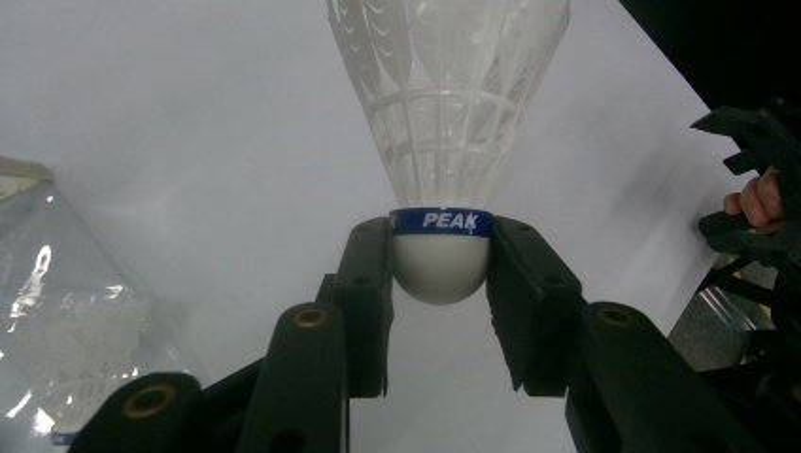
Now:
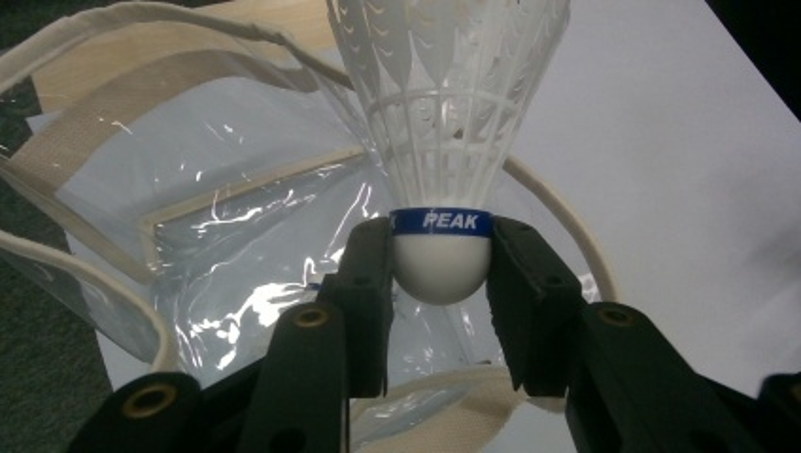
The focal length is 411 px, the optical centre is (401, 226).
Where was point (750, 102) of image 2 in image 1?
[594, 16]
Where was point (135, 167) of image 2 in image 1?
out of view
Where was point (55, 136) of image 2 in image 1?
out of view
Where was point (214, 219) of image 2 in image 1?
out of view
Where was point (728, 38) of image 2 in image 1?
out of view
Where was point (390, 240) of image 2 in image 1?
on the gripper
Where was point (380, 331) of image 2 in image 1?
on the gripper
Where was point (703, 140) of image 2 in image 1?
[549, 71]
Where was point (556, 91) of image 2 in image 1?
hidden
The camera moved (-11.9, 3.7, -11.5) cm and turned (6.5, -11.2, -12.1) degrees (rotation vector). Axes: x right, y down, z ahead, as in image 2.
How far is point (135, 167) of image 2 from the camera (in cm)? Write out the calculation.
Match in image 1: out of view, so can't triangulate
Estimated depth ≈ 33.9 cm
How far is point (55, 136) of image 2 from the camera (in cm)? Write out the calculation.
Match in image 1: out of view, so can't triangulate
Estimated depth ≈ 21.7 cm
